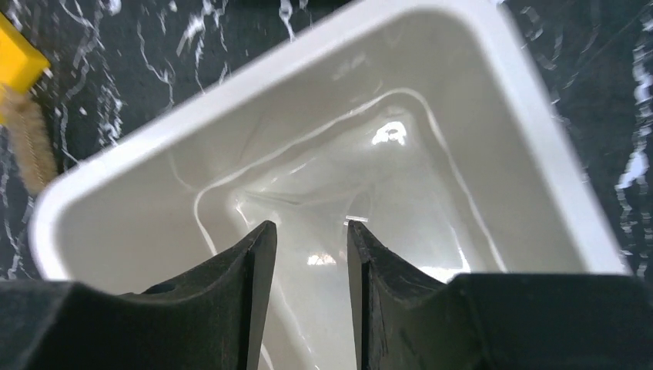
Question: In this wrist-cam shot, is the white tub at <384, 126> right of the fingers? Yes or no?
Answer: Yes.

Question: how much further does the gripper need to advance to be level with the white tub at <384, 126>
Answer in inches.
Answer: 4.6

